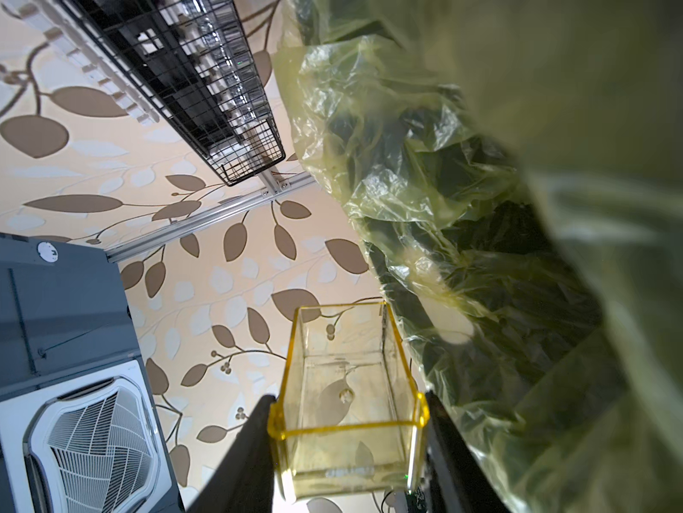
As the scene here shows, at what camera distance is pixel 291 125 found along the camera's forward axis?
0.18m

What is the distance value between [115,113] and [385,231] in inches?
20.01

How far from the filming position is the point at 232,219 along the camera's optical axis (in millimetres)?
934

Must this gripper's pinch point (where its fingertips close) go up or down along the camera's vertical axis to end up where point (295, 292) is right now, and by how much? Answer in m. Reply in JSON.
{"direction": "down", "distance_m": 0.053}

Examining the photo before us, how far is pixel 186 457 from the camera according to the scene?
0.87 m

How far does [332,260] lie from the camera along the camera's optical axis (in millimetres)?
898

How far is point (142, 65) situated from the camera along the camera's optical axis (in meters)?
0.23

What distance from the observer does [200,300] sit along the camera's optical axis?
3.001 feet

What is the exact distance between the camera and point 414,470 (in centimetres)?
8.7

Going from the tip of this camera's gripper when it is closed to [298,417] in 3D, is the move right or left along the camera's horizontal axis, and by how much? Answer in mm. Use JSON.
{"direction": "left", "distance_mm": 18}

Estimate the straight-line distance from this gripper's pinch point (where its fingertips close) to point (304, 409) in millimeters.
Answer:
20

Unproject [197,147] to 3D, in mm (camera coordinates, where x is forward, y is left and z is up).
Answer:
(327, 162, 115)

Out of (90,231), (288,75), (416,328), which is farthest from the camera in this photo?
(90,231)

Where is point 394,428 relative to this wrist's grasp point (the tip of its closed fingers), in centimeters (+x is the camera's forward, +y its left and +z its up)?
(-1.0, -1.2, 0.2)

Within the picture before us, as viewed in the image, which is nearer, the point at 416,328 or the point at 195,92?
the point at 416,328

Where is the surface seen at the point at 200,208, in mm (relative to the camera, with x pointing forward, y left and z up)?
(877, 424, 136)

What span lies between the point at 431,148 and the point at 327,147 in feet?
0.19

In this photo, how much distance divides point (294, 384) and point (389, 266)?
0.12 metres

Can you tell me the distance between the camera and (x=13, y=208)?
2.009ft

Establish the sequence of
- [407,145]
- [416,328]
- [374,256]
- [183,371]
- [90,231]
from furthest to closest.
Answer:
[183,371] > [90,231] > [374,256] > [416,328] > [407,145]

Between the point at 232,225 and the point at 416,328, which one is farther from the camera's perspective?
the point at 232,225

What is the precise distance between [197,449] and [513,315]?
1004mm

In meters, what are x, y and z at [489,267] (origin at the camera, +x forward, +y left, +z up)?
(0.192, -0.101, -0.007)

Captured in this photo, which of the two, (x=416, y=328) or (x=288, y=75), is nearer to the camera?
(x=288, y=75)

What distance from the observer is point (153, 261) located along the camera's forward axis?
0.94 metres

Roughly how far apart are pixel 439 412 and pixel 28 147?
0.70 m

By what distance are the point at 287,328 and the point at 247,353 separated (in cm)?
14.1
